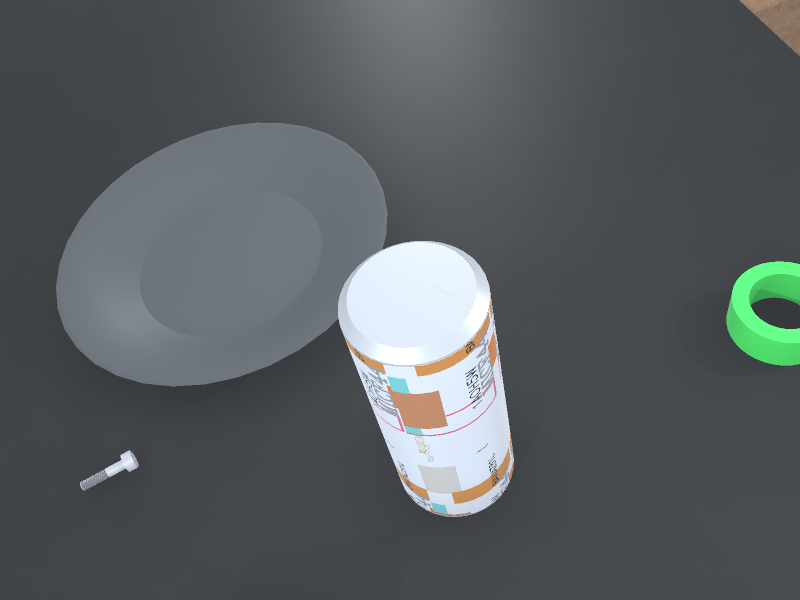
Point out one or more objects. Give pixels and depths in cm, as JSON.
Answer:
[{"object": "plate", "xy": [219, 253], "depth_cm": 49.5}, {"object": "can", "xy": [432, 372], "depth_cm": 27.9}]

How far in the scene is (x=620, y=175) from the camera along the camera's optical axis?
483 mm

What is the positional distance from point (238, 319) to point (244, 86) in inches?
8.19

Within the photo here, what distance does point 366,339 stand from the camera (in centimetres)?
27.9

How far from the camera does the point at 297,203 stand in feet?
1.668

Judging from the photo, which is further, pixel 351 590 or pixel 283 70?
pixel 283 70

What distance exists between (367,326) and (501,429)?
0.089 metres

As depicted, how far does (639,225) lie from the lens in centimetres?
45.9

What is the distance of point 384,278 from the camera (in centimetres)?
29.3

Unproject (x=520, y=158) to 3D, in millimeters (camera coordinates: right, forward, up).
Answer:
(72, 505, 85)

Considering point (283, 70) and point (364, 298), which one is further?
point (283, 70)

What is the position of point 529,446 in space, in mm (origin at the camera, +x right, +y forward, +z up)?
(60, 392, -68)

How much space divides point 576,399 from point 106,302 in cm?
26.4

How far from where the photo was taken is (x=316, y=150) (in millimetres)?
514

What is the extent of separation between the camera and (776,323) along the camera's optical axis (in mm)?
409

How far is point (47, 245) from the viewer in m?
0.530

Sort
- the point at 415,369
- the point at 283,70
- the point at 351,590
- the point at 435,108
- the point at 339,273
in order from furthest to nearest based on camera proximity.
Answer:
the point at 283,70 → the point at 435,108 → the point at 339,273 → the point at 351,590 → the point at 415,369

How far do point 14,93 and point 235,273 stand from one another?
0.286m
